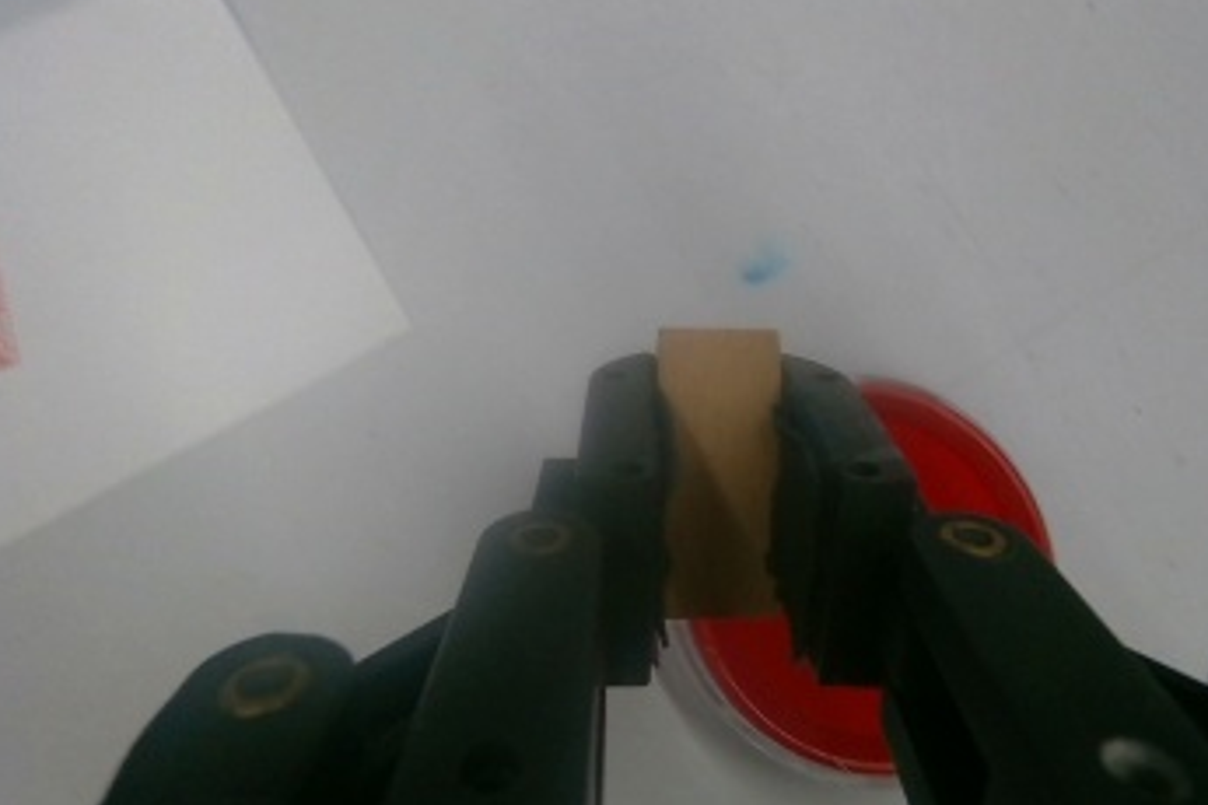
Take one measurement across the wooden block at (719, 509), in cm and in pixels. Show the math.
Actual size ≈ 3.7 cm
Edges: (719, 330), (719, 614)
Size in pixels = 614 - 330 = 284 px
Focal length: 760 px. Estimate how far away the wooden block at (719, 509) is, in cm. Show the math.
Depth = focal length · actual size / size in pixels = 760 · 3.7 / 284 = 9.9 cm
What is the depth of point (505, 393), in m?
0.164
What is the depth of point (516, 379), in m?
0.165
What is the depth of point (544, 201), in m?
0.176
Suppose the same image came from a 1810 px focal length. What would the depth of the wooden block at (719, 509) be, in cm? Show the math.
Depth = focal length · actual size / size in pixels = 1810 · 3.7 / 284 = 23.6 cm
